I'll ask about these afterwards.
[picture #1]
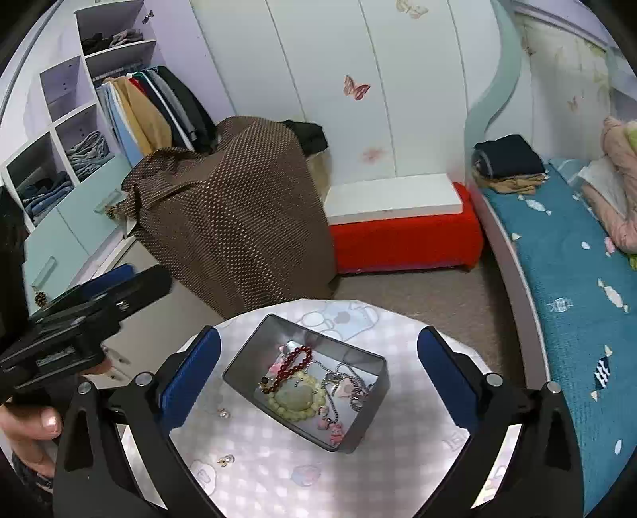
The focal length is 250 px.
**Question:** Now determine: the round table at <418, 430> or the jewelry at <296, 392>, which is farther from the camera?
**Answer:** The jewelry.

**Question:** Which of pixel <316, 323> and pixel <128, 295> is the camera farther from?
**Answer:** Pixel <316, 323>.

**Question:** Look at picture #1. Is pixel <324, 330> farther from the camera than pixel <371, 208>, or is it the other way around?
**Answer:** Pixel <371, 208>.

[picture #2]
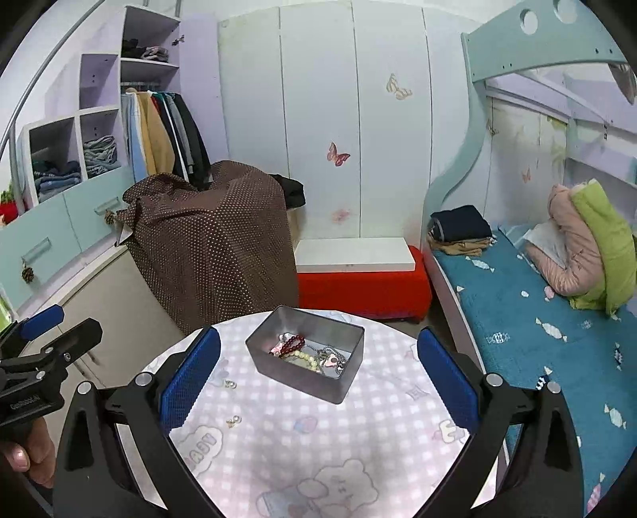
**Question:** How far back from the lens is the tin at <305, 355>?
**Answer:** Approx. 36.1 cm.

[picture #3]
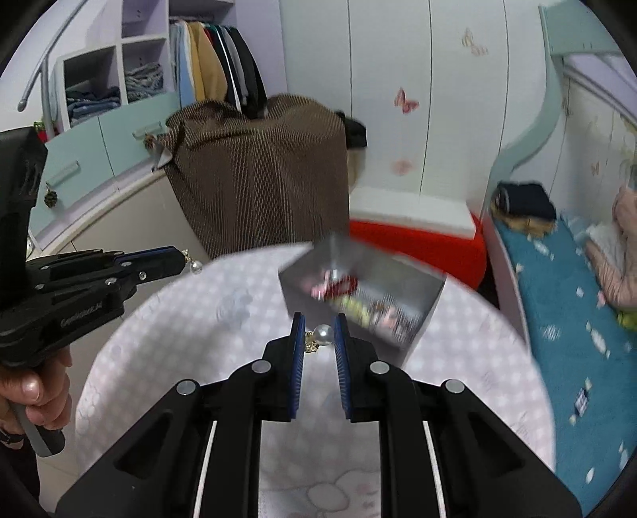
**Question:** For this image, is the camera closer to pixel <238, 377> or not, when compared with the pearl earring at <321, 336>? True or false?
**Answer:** True.

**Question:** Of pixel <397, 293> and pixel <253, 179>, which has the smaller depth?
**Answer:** Pixel <397, 293>.

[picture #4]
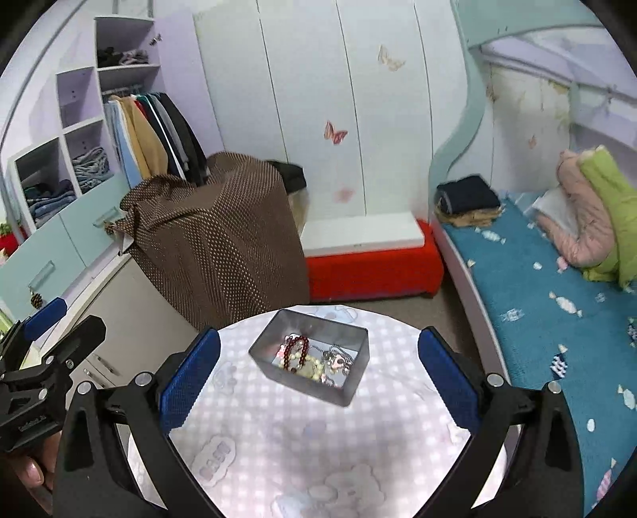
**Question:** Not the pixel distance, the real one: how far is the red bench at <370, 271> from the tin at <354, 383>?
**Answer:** Approx. 93.4 cm.

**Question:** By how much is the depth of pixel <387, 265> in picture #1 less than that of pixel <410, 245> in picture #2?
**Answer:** 27.6 cm.

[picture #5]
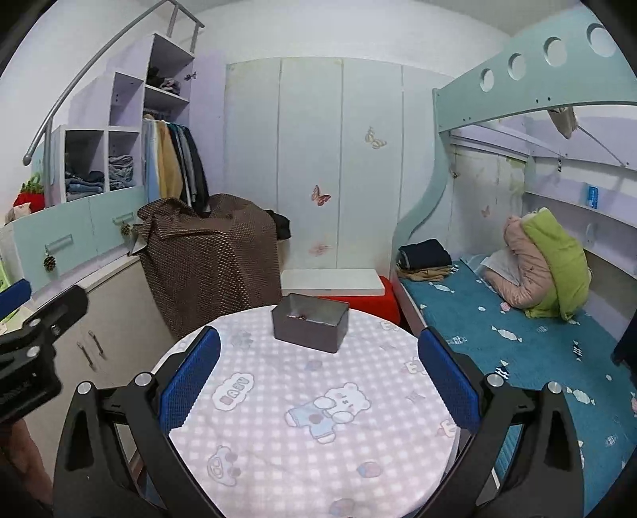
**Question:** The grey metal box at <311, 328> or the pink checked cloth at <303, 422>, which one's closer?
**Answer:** The pink checked cloth.

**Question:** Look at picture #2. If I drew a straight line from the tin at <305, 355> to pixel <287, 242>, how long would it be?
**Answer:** Approx. 77.1 cm.

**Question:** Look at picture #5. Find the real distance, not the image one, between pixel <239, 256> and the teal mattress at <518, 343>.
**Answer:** Approx. 122.6 cm.

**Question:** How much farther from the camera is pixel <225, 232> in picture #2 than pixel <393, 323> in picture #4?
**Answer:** 30.3 cm.

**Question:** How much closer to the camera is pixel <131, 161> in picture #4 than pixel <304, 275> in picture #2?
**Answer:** 47.1 cm.

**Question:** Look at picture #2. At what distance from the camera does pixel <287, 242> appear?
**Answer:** Approx. 108.9 cm.

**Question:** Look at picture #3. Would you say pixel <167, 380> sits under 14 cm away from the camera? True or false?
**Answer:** False.

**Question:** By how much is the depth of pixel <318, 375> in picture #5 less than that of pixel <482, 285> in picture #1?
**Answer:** 58.7 cm.

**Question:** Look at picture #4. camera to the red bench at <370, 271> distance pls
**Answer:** Approx. 119.4 cm.

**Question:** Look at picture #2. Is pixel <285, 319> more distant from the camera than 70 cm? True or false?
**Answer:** False.

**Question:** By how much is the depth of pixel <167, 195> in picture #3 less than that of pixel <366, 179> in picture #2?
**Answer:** 52.6 cm.

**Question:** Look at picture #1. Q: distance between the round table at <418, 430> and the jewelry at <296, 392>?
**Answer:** Approx. 14.0 cm.

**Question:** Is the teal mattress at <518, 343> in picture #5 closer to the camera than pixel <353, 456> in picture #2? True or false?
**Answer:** False.

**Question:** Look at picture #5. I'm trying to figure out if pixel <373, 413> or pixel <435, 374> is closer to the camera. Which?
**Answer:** Pixel <435, 374>.

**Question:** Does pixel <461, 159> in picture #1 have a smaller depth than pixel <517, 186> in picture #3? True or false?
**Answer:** False.

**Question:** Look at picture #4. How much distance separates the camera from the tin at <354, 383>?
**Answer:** Approx. 29.0 cm.

